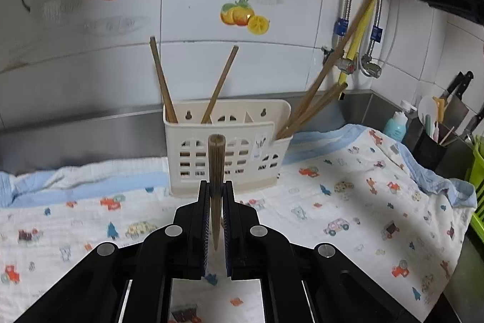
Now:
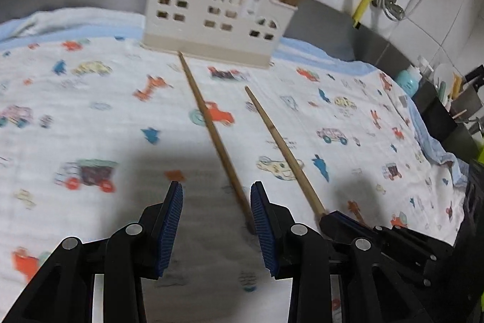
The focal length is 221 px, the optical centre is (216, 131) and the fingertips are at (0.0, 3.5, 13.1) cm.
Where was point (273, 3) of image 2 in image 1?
[273, 143]
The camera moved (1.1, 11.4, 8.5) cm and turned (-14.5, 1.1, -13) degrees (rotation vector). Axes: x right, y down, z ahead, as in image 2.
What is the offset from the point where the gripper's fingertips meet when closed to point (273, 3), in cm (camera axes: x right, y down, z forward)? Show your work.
In image 1: (273, 143)
Lens distortion: too large to triangulate
Depth by eye ~ 23.5 cm
Right of the camera ~ 7.1 cm
Down from the camera ~ -16.0 cm
Offset = (right, down, depth) - fingertips = (7.1, -16.0, 23.5) - (0.0, 3.5, 13.1) = (7.1, -19.5, 10.4) cm
Between the fingers? no
